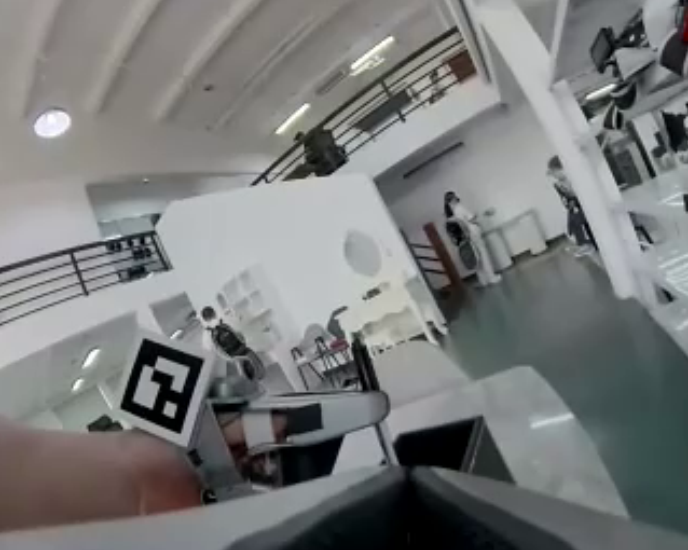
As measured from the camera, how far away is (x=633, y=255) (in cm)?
168.1

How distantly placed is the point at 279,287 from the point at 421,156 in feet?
11.082

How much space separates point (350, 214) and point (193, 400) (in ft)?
12.426

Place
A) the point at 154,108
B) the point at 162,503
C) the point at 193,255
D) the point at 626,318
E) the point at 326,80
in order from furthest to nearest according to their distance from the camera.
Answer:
1. the point at 326,80
2. the point at 154,108
3. the point at 193,255
4. the point at 626,318
5. the point at 162,503

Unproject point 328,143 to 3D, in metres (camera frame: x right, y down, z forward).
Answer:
(-0.317, -2.375, 5.812)

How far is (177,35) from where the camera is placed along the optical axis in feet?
16.775

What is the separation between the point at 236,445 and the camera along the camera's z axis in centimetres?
20.9

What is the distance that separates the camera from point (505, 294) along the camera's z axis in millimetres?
3791

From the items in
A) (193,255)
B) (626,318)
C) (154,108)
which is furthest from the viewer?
(154,108)

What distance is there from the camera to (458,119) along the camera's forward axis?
4.373 metres

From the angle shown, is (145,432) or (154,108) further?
(154,108)

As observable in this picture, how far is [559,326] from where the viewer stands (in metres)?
2.136

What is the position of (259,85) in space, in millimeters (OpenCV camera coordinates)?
(-2032, -4337, 7112)

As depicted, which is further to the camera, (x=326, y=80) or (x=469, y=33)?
(x=326, y=80)

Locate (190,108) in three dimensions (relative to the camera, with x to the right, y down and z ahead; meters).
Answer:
(-3.449, -3.645, 6.786)

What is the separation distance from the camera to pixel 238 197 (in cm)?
461.0

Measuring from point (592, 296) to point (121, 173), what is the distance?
7.644 m

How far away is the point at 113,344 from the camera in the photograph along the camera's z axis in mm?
5644

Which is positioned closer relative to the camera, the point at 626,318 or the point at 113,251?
the point at 626,318

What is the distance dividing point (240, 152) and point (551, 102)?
7.631 meters

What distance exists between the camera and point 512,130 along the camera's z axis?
15.883ft

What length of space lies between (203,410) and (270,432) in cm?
4.7

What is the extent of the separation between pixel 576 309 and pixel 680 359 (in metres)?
1.257
